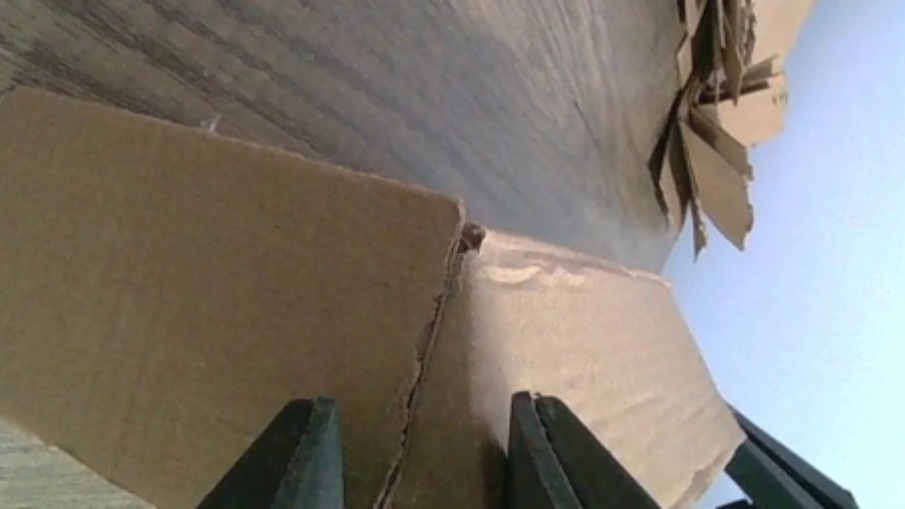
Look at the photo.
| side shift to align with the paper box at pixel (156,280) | 3.9 cm left |
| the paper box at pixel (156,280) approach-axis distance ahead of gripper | 2.3 cm |
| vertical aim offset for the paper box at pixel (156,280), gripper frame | 0.8 cm up |
